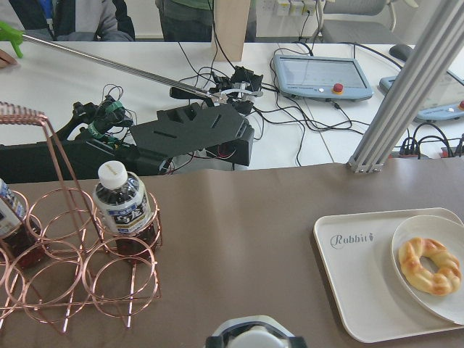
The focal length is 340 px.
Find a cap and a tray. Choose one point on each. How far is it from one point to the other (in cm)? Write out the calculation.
Cap: pixel (112, 172), depth ≈ 38.8 cm
Tray: pixel (378, 311), depth ≈ 53.4 cm
Difference across the image ≈ 43.0 cm
Depth difference = 53.4 - 38.8 = 14.6 cm
Total distance = √(difference across the image² + depth difference²) = √(43.0² + 14.6²) = 45.4 cm
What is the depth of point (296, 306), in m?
0.53
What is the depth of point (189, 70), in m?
1.07
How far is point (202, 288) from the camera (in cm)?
52.9
